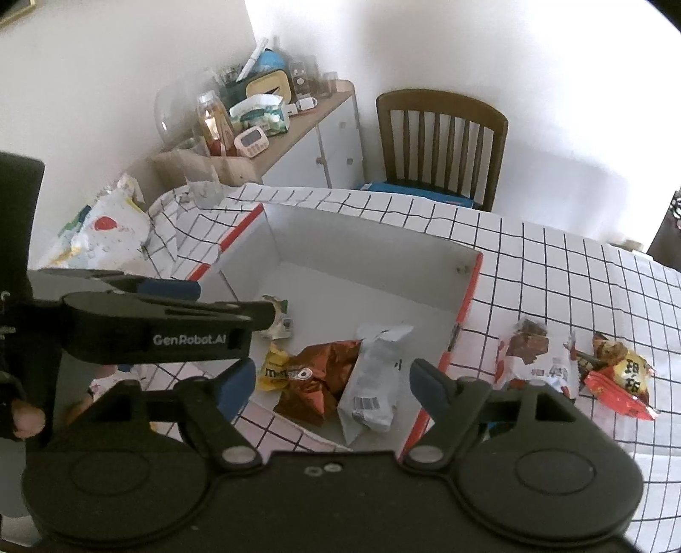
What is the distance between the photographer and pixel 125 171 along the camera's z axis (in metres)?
0.626

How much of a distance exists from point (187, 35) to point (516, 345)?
106.2cm

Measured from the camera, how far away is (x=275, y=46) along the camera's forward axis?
2.861 feet

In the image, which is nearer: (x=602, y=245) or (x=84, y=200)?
(x=602, y=245)

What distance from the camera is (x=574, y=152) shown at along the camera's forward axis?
2.451ft

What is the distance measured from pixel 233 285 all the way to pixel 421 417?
27.7cm

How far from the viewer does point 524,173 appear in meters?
0.903

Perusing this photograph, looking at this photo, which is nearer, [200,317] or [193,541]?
[193,541]

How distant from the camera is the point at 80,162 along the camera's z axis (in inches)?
19.91

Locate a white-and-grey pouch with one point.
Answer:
[375, 383]

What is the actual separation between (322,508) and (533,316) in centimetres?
37.8

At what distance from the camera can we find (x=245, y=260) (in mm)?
387

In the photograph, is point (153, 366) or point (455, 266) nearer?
point (455, 266)

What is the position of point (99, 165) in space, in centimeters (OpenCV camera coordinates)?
(-55.6, -29.5, 55.7)

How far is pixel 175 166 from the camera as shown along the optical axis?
65.5 centimetres

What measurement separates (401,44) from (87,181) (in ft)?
3.123

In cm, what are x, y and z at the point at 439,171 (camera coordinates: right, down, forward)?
(36.5, -41.4, 101.1)

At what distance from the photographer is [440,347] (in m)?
0.331
